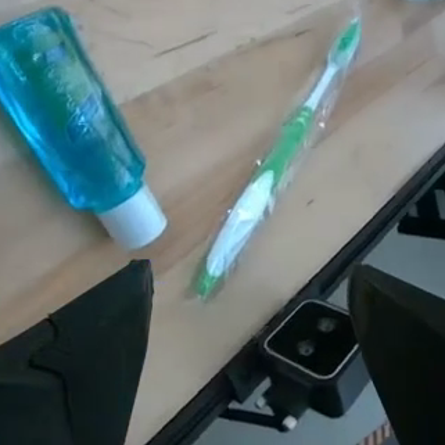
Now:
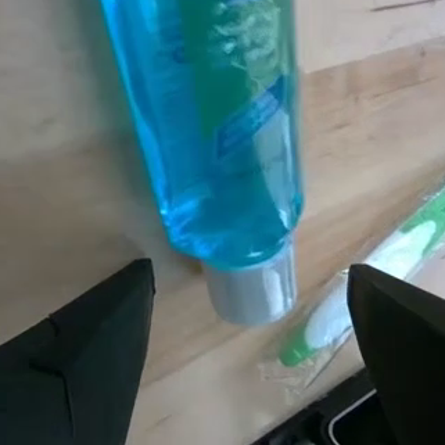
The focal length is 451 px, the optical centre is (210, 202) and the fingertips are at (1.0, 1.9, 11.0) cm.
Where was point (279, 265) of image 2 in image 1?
[143, 199]
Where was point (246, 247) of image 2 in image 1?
[112, 191]
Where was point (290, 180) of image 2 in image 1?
[124, 146]
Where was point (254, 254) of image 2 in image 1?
[119, 194]
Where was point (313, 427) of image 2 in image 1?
[256, 351]
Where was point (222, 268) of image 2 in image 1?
[106, 211]
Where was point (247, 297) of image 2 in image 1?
[130, 225]
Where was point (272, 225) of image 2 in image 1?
[120, 173]
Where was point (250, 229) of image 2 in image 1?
[108, 179]
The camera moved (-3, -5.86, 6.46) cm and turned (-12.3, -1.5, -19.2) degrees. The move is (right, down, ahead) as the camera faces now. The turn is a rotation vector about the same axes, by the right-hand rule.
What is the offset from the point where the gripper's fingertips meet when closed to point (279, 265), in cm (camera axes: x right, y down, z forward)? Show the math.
Match in image 1: (143, 199)
Lens distortion: small
Corrected for the turn = (143, 199) rotated by (12.3, 1.5, 19.2) degrees = (174, 82)
Shift in y = 82 - 265 = -183 px
Pixels from centre = 82 - 202 = -120 px
Depth = (focal length * move down - pixels from centre * move ahead) / shift = (451 * (-5.86) - (-120) * 6.46) / (-183) = (-2642.86 - (-775.2)) / (-183) = -1867.66 / (-183) = 10.2 cm
Right of the camera = (x - centre x) * depth / focal length = (279 - 210) * 10.2 / 451 = 1.6 cm
Down from the camera = (y - centre y) * depth / focal length = (265 - 202) * 10.2 / 451 = 1.4 cm
From the fingertips = (right, down, depth) - fingertips = (1.6, 1.4, 10.2) - (1.0, 1.9, 11.0) = (0.6, -0.5, -0.8) cm
If I closed now, would that point be between the fingertips? yes
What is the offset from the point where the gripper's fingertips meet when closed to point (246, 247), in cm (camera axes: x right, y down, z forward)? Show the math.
Match in image 1: (112, 191)
Lens distortion: small
Corrected for the turn = (112, 191) rotated by (12.3, 1.5, 19.2) degrees = (147, 63)
Shift in y = 63 - 247 = -184 px
Pixels from centre = 63 - 202 = -139 px
Depth = (focal length * move down - pixels from centre * move ahead) / shift = (451 * (-5.86) - (-139) * 6.46) / (-184) = (-2642.86 - (-897.94)) / (-184) = -1744.92 / (-184) = 9.5 cm
Right of the camera = (x - centre x) * depth / focal length = (246 - 210) * 9.5 / 451 = 0.8 cm
Down from the camera = (y - centre y) * depth / focal length = (247 - 202) * 9.5 / 451 = 0.9 cm
From the fingertips = (right, down, depth) - fingertips = (0.8, 0.9, 9.5) - (1.0, 1.9, 11.0) = (-0.2, -1.0, -1.5) cm
If I closed now, would that point be between the fingertips? maybe
